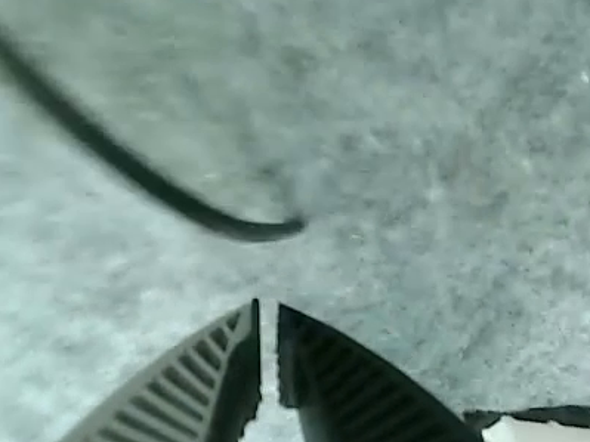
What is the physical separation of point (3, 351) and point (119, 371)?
3.0cm

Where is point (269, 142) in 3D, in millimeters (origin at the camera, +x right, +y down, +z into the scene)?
(-5, -17, 146)

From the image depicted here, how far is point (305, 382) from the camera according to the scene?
10.6 cm

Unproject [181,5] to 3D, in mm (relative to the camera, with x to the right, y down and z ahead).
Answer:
(-21, -40, 126)

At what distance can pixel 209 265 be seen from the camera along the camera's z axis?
0.168 metres

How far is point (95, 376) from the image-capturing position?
0.190 m

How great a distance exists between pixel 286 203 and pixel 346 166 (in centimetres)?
1.7

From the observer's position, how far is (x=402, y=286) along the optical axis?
17.8 centimetres

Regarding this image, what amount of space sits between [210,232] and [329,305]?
40 millimetres

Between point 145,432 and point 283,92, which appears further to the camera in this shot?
point 283,92

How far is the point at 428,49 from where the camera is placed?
0.441 ft

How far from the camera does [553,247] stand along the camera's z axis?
6.81 inches

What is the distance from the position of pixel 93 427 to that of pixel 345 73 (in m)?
0.082

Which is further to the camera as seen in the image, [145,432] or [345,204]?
[345,204]

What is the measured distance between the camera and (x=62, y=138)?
0.468 ft

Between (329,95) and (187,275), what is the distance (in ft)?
0.198

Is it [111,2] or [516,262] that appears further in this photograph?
[516,262]

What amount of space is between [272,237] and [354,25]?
0.186ft

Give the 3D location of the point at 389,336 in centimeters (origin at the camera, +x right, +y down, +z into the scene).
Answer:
(2.7, 3.3, 19.0)

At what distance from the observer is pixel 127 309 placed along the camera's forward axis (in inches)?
6.91

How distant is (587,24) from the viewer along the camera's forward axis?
13.3 cm
